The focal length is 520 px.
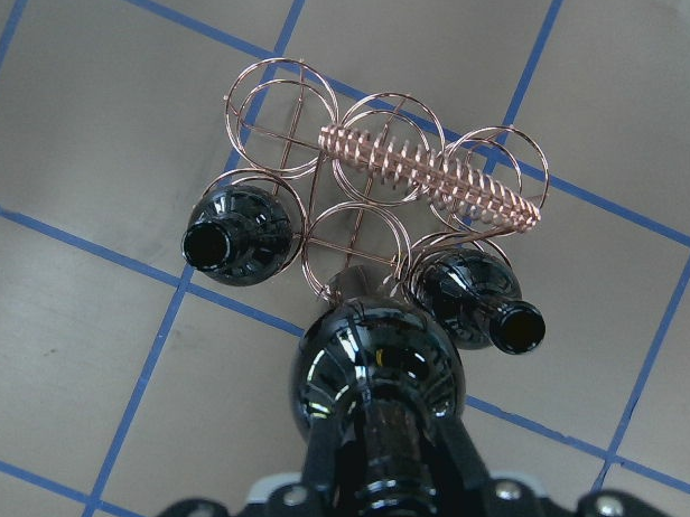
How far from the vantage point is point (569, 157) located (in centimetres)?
52.4

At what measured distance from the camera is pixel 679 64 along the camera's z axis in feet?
1.712

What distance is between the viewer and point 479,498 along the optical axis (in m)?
0.108

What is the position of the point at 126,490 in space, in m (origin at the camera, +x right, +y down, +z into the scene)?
(-0.223, 0.237, 0.530)

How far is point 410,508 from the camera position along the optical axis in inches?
4.38

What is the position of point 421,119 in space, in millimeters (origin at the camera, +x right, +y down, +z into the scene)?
(77, -140, 518)

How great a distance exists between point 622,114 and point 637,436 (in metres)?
0.338

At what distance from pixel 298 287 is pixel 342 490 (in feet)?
1.347

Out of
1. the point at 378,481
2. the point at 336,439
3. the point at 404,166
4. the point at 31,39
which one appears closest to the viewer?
the point at 378,481

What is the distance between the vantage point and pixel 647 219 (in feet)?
1.740

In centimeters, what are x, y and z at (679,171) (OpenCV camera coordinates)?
(34.6, -9.0, 52.8)

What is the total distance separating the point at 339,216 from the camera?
51.8 centimetres

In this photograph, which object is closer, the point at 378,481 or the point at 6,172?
the point at 378,481

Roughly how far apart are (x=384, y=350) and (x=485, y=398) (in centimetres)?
38.9

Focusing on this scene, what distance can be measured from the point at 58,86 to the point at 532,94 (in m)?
0.467

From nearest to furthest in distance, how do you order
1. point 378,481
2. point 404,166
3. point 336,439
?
point 378,481 → point 336,439 → point 404,166

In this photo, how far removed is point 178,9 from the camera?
1.648 ft

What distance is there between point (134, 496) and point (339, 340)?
45.0 cm

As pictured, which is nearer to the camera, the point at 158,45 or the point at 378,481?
the point at 378,481

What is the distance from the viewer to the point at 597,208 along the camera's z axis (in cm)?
52.8

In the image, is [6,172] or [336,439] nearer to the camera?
[336,439]

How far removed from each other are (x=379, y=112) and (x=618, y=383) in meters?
0.376

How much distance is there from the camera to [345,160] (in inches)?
8.05
